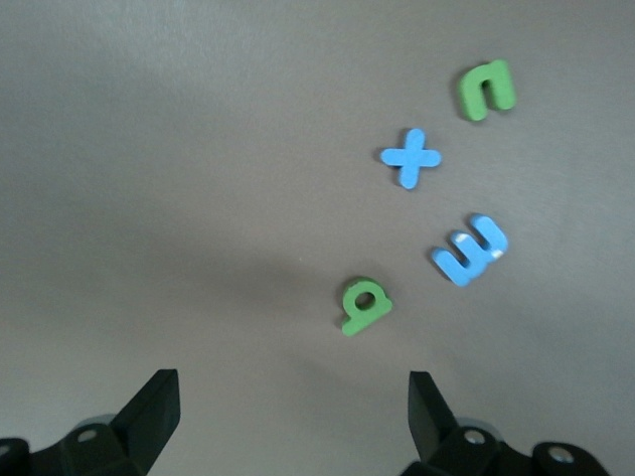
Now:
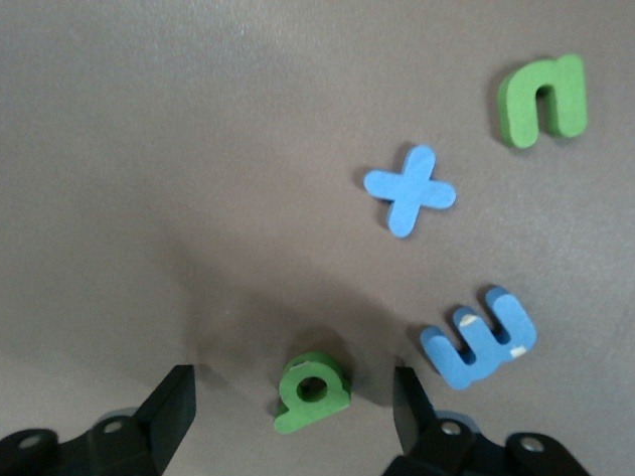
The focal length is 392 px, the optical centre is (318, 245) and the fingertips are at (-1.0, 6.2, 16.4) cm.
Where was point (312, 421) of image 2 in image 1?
[367, 323]
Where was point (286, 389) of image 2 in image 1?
[347, 304]
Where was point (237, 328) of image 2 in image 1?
[308, 269]
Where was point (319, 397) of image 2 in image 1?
[370, 306]
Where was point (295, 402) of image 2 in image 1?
[354, 311]
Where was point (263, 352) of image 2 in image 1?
[327, 282]
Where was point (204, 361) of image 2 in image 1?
[285, 296]
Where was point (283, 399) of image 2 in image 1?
[346, 311]
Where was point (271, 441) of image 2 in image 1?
[341, 342]
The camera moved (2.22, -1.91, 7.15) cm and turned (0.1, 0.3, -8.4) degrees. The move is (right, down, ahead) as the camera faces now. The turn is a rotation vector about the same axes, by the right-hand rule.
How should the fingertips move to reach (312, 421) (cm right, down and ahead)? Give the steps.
Same point in image 1: (367, 323)
Lens distortion: small
Corrected for the turn = (367, 323) rotated by (-0.1, -0.3, 8.4) degrees = (353, 330)
Disparity in y = 330 - 421 = -91 px
Pixels from centre = 330 - 245 = 85 px
Depth = (focal length · move down - pixels from centre · move ahead) / disparity = (392 · (-1.91) - 85 · 7.15) / (-91) = (-748.72 - 607.75) / (-91) = -1356.47 / (-91) = 14.9 cm
Right of the camera = (x - centre x) · depth / focal length = (312 - 318) · 14.9 / 392 = -0.2 cm
Down from the camera = (y - centre y) · depth / focal length = (421 - 245) · 14.9 / 392 = 6.7 cm
From the fingertips = (right, down, depth) - fingertips = (-0.2, 6.7, 14.9) - (-1.0, 6.2, 16.4) = (0.8, 0.5, -1.5) cm
Would closing now pinch that exact spot? yes
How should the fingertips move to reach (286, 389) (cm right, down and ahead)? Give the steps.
Same point in image 1: (347, 304)
Lens distortion: small
Corrected for the turn = (347, 304) rotated by (-0.1, -0.3, 8.4) degrees = (336, 308)
Disparity in y = 308 - 389 = -81 px
Pixels from centre = 308 - 245 = 63 px
Depth = (focal length · move down - pixels from centre · move ahead) / disparity = (392 · (-1.91) - 63 · 7.15) / (-81) = (-748.72 - 450.45) / (-81) = -1199.17 / (-81) = 14.8 cm
Right of the camera = (x - centre x) · depth / focal length = (286 - 318) · 14.8 / 392 = -1.2 cm
Down from the camera = (y - centre y) · depth / focal length = (389 - 245) · 14.8 / 392 = 5.4 cm
From the fingertips = (right, down, depth) - fingertips = (-1.2, 5.4, 14.8) - (-1.0, 6.2, 16.4) = (-0.2, -0.8, -1.6) cm
Would closing now pinch that exact spot? yes
